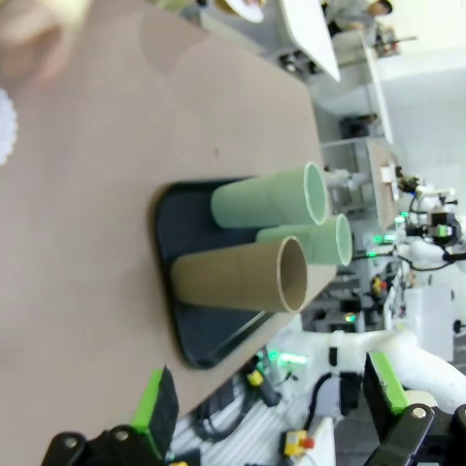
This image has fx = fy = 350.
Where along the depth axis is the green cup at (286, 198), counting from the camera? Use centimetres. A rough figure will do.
46 cm
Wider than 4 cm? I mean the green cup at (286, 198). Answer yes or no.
yes
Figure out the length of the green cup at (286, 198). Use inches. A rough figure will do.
7 in
